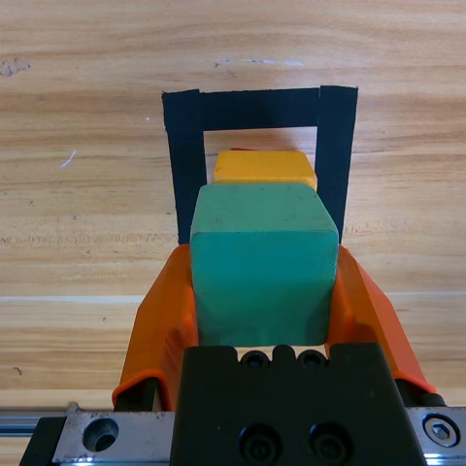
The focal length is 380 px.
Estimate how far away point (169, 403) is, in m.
0.089
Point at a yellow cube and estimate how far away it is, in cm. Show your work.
Location: (236, 165)
Endpoints: (217, 164), (313, 170)
Size in the image = √((313 − 217)² + (170 − 164)²) = 96 px
Actual size ≈ 4.0 cm
Distance = focal length × actual size ÷ size in the image = 380 × 4.0 ÷ 96 = 15.8 cm
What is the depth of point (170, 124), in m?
0.208
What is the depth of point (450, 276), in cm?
24.8
